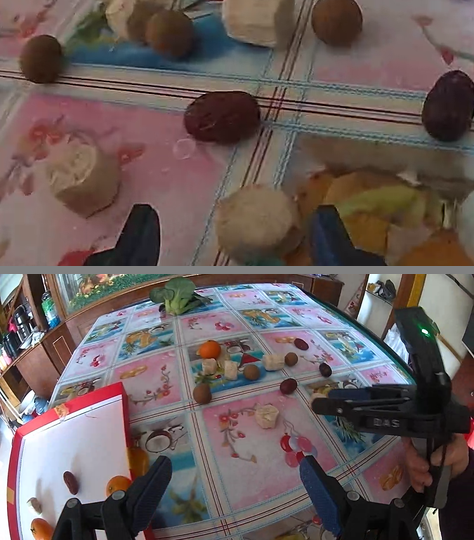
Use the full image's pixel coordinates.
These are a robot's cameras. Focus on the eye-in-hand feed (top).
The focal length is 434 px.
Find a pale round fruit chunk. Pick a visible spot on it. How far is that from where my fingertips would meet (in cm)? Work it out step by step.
Where the fingertips would meet: pixel (237, 222), depth ≈ 12.9 cm
Pale round fruit chunk: pixel (257, 223), depth ≈ 12.7 cm
Forward = object depth − fingertip depth = 12.7 − 12.9 = -0.2 cm
Right of the fingertips ≈ 0.6 cm
Down from the fingertips ≈ -0.1 cm
Distance = √(forward² + right² + down²) = √((-0.2)² + 0.6² + (-0.1)²) = 0.6 cm
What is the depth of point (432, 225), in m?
0.123
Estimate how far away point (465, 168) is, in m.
0.131
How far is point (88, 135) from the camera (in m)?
0.185
